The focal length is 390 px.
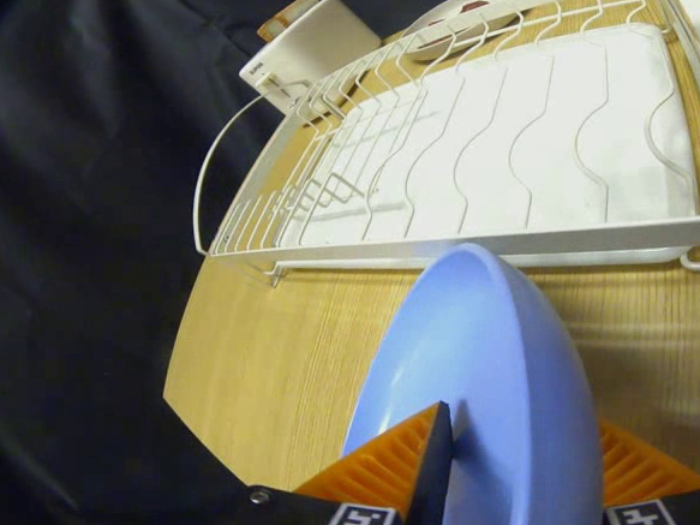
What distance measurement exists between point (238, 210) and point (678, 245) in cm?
35.5

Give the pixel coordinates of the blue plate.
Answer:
(488, 427)

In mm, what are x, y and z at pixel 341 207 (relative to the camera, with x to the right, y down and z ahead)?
(-10, -61, 388)

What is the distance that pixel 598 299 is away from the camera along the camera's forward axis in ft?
0.54

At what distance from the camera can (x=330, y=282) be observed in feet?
1.12

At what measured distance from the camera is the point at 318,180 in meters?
0.46

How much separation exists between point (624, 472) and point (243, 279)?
48.1 cm

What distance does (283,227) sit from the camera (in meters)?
0.44

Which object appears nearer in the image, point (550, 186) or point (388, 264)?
point (550, 186)

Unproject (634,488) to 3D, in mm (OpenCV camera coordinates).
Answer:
(61, 67, 62)

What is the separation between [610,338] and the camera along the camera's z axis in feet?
0.50

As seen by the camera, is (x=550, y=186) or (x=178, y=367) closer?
(x=550, y=186)

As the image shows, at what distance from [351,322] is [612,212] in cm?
20.5

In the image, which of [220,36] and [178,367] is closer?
[178,367]

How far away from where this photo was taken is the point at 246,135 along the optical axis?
3.357 feet

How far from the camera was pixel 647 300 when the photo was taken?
14.4 centimetres

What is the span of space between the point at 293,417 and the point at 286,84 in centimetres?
47.2

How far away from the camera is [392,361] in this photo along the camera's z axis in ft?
0.69
